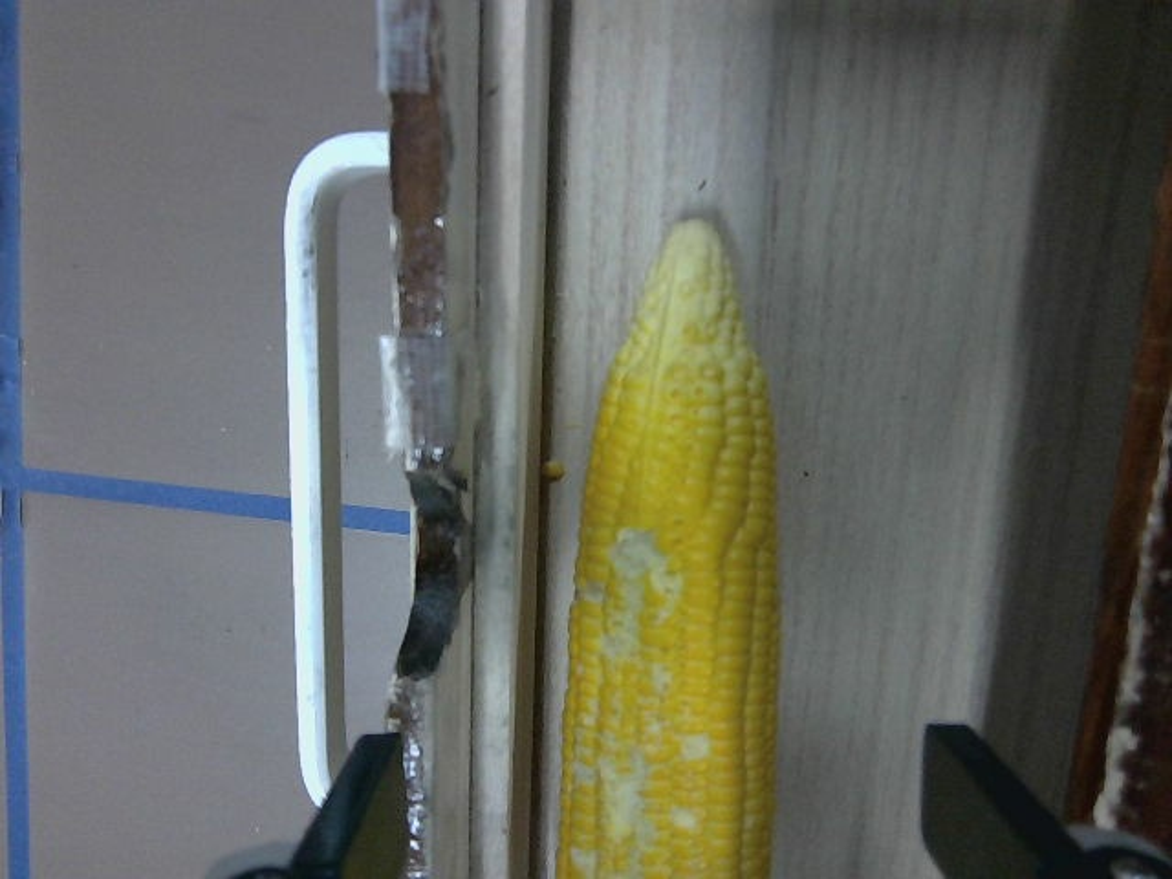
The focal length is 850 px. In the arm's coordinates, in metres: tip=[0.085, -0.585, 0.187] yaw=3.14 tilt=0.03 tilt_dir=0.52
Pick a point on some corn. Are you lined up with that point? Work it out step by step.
Corn: at (669, 722)
Going straight down, the gripper lands at: (652, 696)
Offset right in the image: about 0.004 m
Offset up in the image: about -0.005 m
Image right, in the arm's axes = (cos(yaw), sin(yaw)) = (cos(3.14), sin(3.14)) = (-1.000, 0.002)
Image up, in the arm's axes = (-sin(yaw), cos(yaw)) = (-0.002, -1.000)
Move = offset right * image right + offset up * image up = 0.004 * (-1.000, 0.002) + (-0.005) * (-0.002, -1.000) = (-0.004, 0.005) m
New position = tip + move = (0.085, -0.585) + (-0.004, 0.005) = (0.081, -0.580) m
Distance to move = sqrt((-0.004)^2 + 0.005^2) = 0.006 m
Lined up (within 0.02 m)? 0.006 < 0.02, so yes
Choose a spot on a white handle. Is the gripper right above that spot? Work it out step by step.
White handle: at (356, 156)
Going straight down, the gripper lands at: (652, 696)
Offset right in the image: about -0.061 m
Offset up in the image: about 0.117 m
Image right, in the arm's axes = (cos(yaw), sin(yaw)) = (cos(3.14), sin(3.14)) = (-1.000, 0.002)
Image up, in the arm's axes = (-sin(yaw), cos(yaw)) = (-0.002, -1.000)
Move = offset right * image right + offset up * image up = -0.061 * (-1.000, 0.002) + 0.117 * (-0.002, -1.000) = (0.061, -0.117) m
New position = tip + move = (0.085, -0.585) + (0.061, -0.117) = (0.146, -0.702) m
Distance to move = sqrt(0.061^2 + (-0.117)^2) = 0.132 m
Lined up (within 0.02 m)? 0.132 >= 0.02, so no
